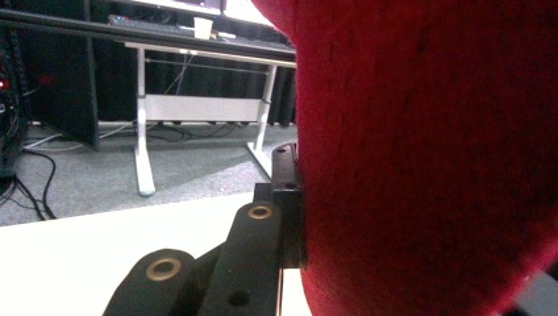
Find the depth of the desk seen at [199, 107].
1.68 metres
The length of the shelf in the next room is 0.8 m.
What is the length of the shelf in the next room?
The shelf in the next room is 0.8 m long.
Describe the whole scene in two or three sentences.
A fuzzy red object fills much of the right side, right next to black gripper parts with brass-coloured fasteners, above a white surface. Behind them is a desk with pale legs standing on a grey carpet, with a cup on top. Dark panels and loose cables can be seen around it.
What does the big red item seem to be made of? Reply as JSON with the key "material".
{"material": "fabric"}
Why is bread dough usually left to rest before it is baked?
It is left to rest so that the yeast can make gas and the dough can rise.
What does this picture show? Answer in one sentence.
It shows a close-up of a soft red item beside a black robotic gripper, with an office-like room in the background.
